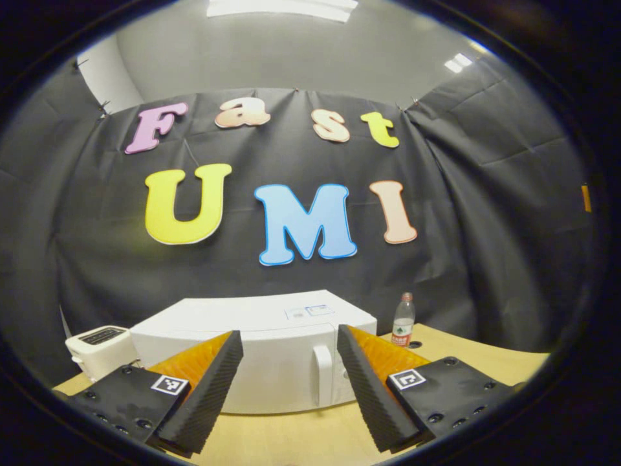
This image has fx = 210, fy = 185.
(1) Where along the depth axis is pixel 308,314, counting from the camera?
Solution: 35.4cm
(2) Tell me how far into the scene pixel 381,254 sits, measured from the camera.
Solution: 77.9cm
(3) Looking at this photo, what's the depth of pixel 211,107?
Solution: 75.1cm
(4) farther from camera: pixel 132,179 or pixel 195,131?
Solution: pixel 195,131
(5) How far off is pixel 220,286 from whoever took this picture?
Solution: 59.9cm
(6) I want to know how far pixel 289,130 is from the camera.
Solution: 81.1cm
